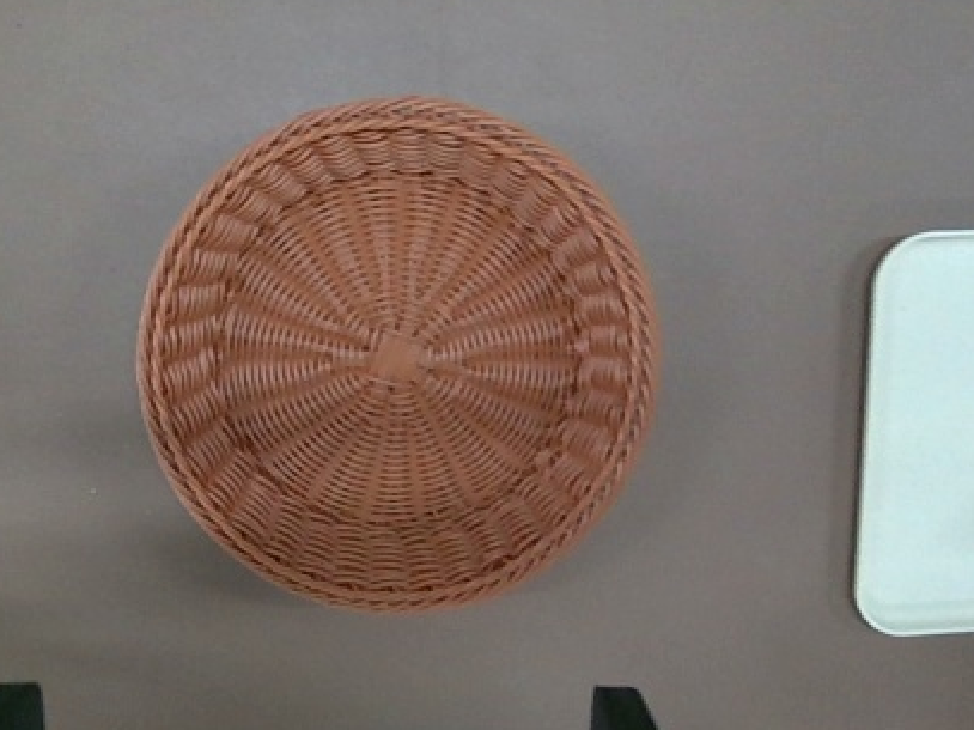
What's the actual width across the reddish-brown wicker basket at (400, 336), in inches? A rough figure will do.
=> approximately 11 in
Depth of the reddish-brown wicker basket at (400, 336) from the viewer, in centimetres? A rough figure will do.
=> approximately 56 cm
